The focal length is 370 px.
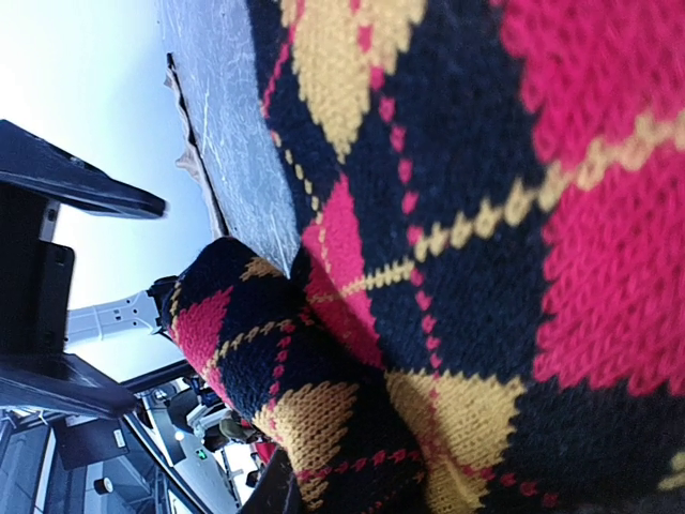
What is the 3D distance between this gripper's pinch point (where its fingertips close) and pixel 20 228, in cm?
15.8

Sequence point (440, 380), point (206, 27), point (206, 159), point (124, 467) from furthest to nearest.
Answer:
point (124, 467), point (206, 159), point (206, 27), point (440, 380)

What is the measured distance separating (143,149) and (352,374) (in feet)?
2.491

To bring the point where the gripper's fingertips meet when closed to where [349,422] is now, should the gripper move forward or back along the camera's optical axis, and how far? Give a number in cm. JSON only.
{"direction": "back", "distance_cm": 3.2}

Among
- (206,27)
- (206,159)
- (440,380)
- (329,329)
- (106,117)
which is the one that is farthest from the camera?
(106,117)

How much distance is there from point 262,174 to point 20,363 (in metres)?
0.120

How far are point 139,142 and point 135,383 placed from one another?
0.550 metres

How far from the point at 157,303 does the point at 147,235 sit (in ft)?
0.825

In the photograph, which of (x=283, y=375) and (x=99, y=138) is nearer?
(x=283, y=375)

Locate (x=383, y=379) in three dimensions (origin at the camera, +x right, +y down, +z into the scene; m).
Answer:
(0.010, 0.024, 0.068)

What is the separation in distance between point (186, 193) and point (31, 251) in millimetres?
639

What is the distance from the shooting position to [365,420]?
63mm

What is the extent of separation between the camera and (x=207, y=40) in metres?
0.143

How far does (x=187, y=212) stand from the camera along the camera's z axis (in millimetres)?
739

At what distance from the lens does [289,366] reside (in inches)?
2.73

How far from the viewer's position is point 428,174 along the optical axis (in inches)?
1.53

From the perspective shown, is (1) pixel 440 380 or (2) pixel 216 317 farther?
(2) pixel 216 317

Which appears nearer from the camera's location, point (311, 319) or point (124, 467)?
point (311, 319)

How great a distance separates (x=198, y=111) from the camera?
271mm

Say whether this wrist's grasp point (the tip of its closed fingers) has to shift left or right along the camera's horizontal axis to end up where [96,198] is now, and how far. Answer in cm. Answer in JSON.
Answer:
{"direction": "left", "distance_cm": 7.4}

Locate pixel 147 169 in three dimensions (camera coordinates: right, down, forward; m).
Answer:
(-0.387, -0.181, 0.685)

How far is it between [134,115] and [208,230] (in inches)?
11.83

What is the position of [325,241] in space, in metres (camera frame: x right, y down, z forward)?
(-0.001, -0.003, 0.068)

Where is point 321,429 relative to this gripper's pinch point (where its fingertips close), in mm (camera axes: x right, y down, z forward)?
(-2, -21, -33)

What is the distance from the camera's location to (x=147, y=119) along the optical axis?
65.4 centimetres

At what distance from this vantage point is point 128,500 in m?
2.578

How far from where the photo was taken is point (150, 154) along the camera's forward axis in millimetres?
680
